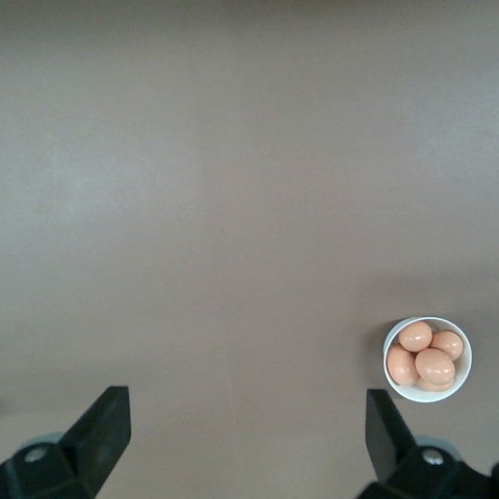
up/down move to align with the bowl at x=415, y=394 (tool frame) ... 17.6 cm down
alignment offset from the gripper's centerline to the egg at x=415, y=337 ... 19.6 cm to the right / 9.7 cm down
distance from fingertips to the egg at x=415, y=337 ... 41.9 cm
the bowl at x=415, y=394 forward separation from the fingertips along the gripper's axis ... 35.6 cm
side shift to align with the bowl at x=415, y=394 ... 19.9 cm to the right
